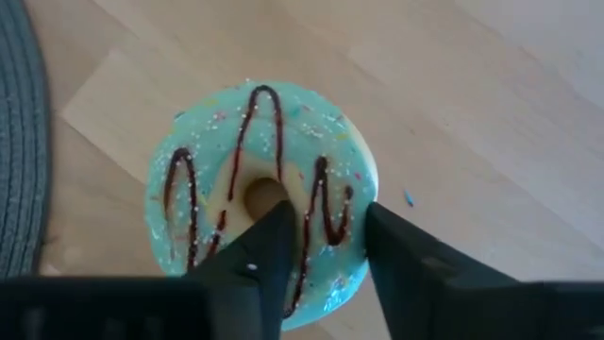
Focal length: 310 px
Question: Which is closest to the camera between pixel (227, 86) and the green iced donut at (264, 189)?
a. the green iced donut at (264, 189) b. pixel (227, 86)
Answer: a

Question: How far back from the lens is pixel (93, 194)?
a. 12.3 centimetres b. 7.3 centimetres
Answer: a

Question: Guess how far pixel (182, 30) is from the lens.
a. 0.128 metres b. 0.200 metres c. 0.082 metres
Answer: a

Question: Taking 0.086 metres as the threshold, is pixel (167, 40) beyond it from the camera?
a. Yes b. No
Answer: a

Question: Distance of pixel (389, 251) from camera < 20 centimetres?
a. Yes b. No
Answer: a

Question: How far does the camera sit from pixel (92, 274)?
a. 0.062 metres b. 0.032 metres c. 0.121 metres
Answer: c

